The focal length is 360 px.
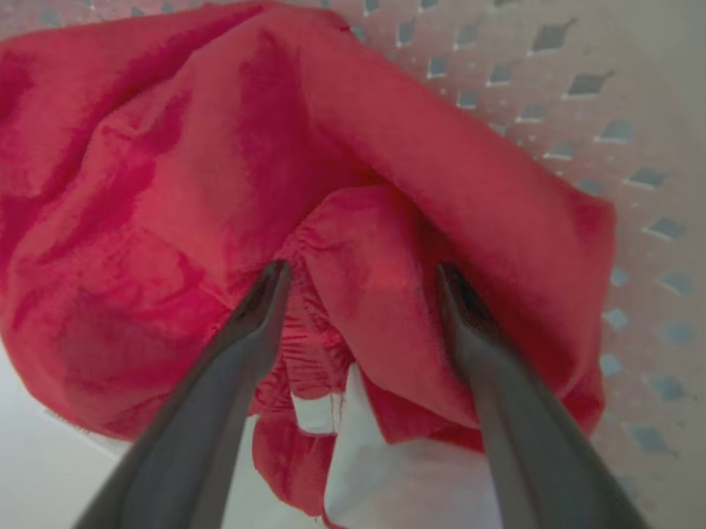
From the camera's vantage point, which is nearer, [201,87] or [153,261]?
[201,87]

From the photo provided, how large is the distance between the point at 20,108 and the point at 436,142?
12.0cm

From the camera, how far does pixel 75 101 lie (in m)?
0.10

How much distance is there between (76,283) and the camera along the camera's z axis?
4.79 inches

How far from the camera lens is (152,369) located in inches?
5.03

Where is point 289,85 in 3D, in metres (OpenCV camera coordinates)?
(-0.016, -0.046, 0.090)

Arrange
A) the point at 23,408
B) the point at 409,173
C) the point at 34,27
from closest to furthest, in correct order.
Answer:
the point at 409,173, the point at 34,27, the point at 23,408

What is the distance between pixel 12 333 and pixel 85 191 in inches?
2.29

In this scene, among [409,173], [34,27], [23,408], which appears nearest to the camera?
[409,173]

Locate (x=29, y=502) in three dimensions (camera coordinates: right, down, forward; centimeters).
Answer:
(-14.1, 10.5, 15.1)

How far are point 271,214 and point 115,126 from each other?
51 mm

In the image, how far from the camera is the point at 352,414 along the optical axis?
0.373 feet

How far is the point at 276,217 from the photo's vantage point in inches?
4.18

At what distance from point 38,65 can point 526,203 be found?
0.439 ft

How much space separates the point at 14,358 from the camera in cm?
12.3

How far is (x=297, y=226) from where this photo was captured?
0.355 feet

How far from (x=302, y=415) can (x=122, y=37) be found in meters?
0.13

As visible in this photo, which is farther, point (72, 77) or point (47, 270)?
point (47, 270)

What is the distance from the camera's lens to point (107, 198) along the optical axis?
0.364 ft

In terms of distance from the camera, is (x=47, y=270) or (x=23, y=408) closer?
(x=47, y=270)

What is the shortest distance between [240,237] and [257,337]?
38mm

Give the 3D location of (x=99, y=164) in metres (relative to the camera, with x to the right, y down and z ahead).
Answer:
(-0.075, -0.030, 0.105)

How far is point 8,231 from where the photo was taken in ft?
0.37
